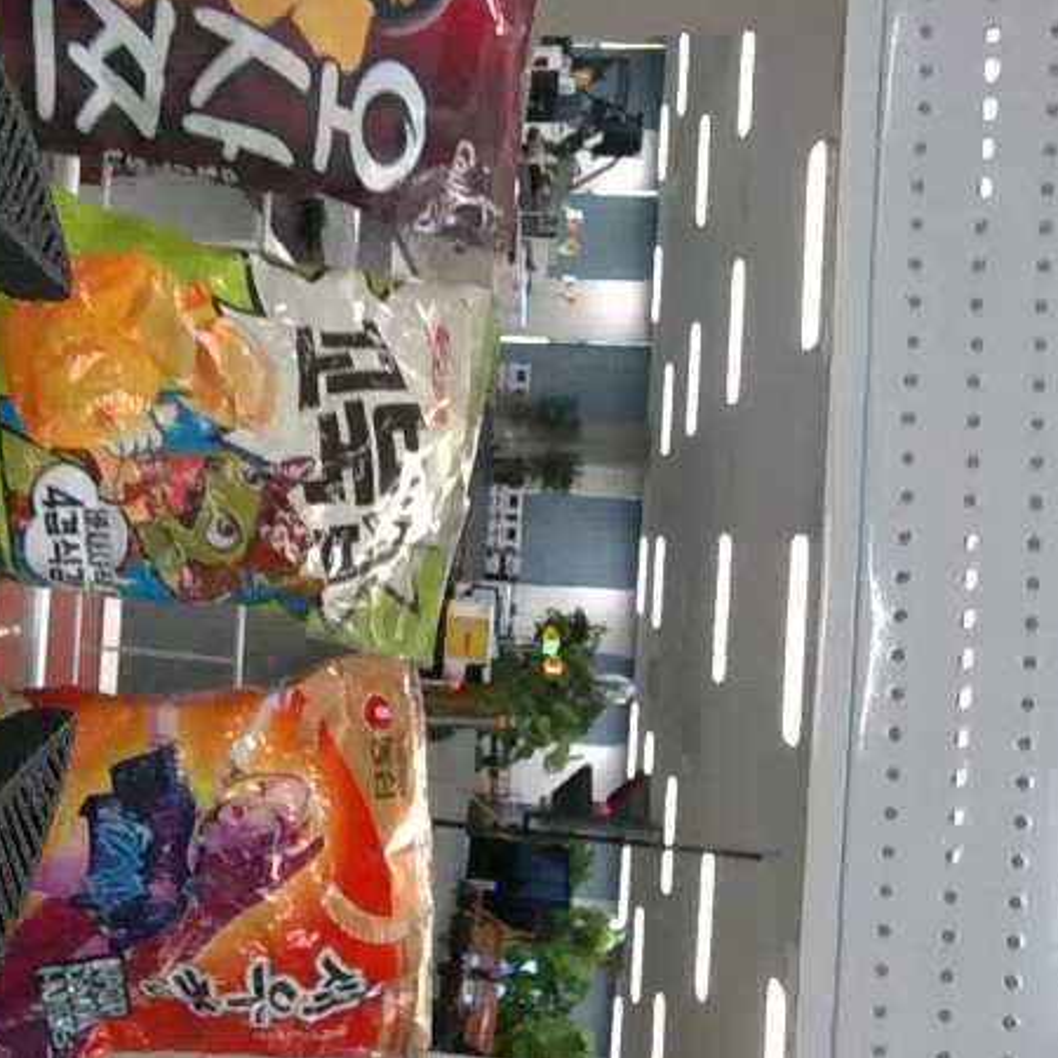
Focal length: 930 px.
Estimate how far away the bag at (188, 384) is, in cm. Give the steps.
Actual size ~ 13.6 cm
Opposite edges: (161, 600), (206, 248)
Size in pixels = sqrt((206 - 161)**2 + (600 - 248)**2) = 355 px
Distance = focal length * actual size / size in pixels = 930 * 13.6 / 355 = 35.6 cm
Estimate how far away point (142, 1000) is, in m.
0.351
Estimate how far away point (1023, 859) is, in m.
0.371
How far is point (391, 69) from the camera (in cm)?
36.9
